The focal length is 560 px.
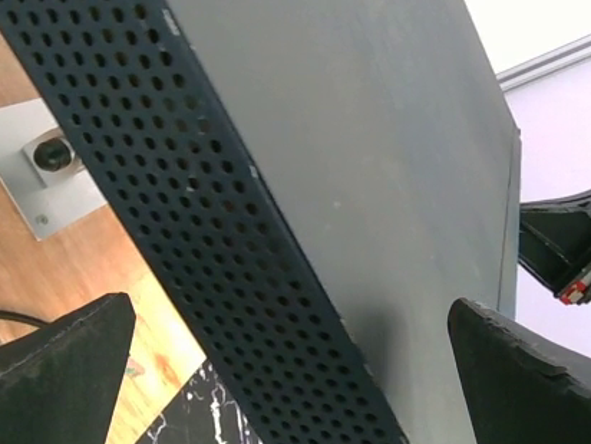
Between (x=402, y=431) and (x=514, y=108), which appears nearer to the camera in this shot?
(x=402, y=431)

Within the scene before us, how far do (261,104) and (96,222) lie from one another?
37.8 centimetres

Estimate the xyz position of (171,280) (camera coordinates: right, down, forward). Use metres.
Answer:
(-0.031, 0.015, 0.138)

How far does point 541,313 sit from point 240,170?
2.945ft

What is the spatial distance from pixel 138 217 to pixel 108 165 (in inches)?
0.54

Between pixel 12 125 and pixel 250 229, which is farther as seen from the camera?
pixel 12 125

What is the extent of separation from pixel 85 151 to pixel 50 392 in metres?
0.057

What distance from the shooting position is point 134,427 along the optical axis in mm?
435

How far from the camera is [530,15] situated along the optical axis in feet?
3.051

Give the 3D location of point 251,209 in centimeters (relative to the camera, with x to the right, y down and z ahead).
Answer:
(-0.9, -0.3, 12.2)

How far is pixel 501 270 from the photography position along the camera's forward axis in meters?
0.279

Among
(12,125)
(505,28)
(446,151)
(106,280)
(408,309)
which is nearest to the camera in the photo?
(408,309)

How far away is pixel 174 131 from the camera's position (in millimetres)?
120

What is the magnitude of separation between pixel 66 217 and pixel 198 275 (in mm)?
344

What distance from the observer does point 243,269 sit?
12.8 centimetres

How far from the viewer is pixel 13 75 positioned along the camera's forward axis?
443mm

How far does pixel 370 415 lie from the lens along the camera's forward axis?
0.438ft

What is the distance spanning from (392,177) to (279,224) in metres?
0.076

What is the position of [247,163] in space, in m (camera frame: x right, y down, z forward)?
(-0.010, -0.012, 0.117)

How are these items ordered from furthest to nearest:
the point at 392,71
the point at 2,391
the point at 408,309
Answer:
the point at 392,71 → the point at 408,309 → the point at 2,391

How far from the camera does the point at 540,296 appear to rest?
905 millimetres

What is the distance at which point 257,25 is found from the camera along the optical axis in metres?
0.137
